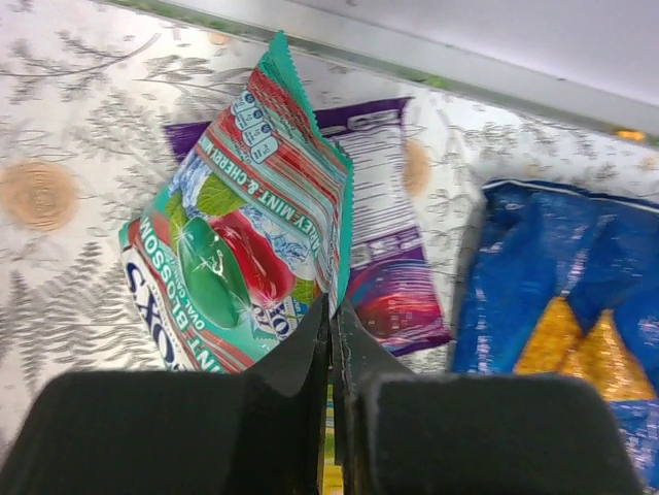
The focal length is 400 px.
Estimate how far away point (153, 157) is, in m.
0.236
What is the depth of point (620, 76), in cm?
29.5
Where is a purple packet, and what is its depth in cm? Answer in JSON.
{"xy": [392, 294], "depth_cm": 24.0}
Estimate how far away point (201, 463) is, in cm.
3.0
